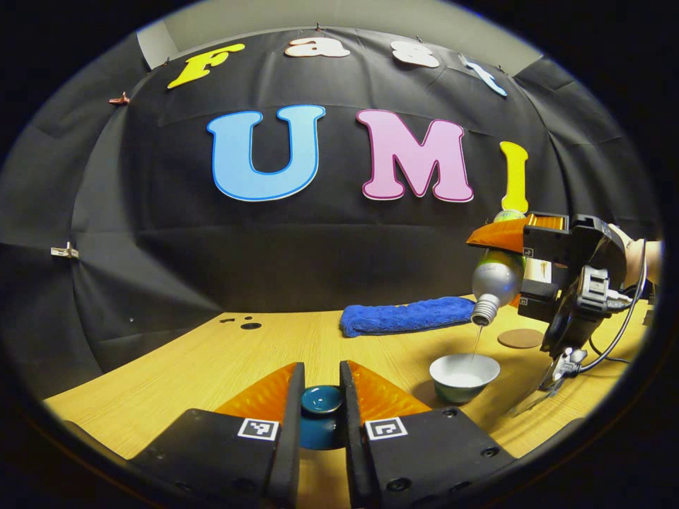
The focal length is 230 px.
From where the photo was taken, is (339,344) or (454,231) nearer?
(339,344)

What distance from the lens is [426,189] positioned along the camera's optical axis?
600 millimetres

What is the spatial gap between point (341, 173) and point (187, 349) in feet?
1.951

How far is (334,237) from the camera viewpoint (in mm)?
600

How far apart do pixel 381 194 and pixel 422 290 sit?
352 mm

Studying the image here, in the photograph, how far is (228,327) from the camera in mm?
501

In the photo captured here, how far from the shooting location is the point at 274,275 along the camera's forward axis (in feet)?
1.979

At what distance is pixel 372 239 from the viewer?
0.614 m

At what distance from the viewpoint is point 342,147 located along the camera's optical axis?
1.805ft

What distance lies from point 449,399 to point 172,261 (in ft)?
2.380

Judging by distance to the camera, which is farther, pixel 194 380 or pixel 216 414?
pixel 194 380

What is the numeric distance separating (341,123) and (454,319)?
2.090ft

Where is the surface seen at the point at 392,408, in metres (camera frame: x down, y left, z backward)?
(0.077, -0.026, -0.077)

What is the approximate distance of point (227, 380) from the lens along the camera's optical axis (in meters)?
0.244

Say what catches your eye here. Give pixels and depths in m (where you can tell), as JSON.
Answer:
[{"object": "bench", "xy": [209, 367], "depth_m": 0.275}, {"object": "coaster", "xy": [520, 338]}, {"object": "blue towel", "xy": [407, 317], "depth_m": 0.481}, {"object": "teacup lid", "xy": [322, 403], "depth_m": 0.093}]

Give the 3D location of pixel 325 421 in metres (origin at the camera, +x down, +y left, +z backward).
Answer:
(0.095, 0.005, -0.084)

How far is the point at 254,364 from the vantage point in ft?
1.019
